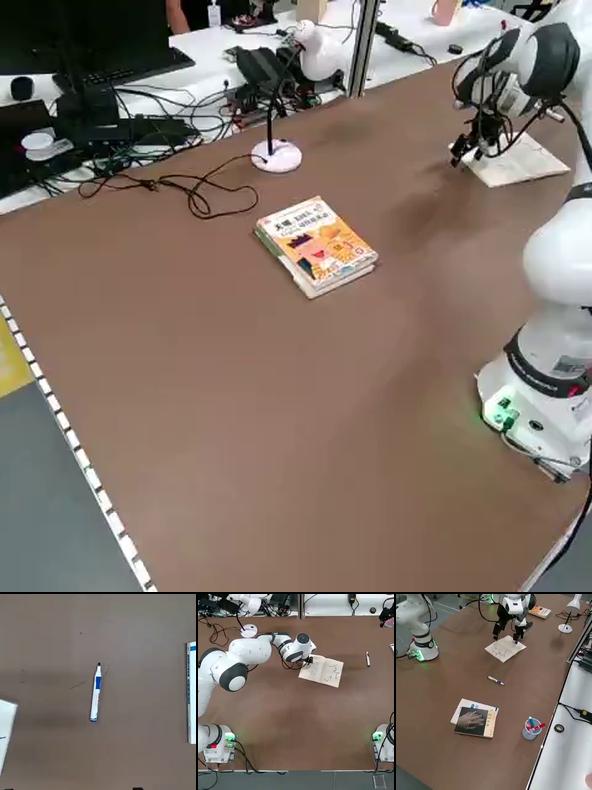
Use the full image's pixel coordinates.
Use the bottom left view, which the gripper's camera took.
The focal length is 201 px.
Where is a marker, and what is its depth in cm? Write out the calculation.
Location: (95, 695)
Edges: (93, 721), (99, 662)
Apparent size = sqrt((99 - 93)^2 + (721 - 662)^2) = 59 px
True size ≈ 13.8 cm
Distance = focal length * true size / apparent size = 201 * 13.8 / 59 = 47.0 cm
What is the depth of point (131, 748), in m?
0.509
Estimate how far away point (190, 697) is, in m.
0.457
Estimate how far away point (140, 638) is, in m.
0.433
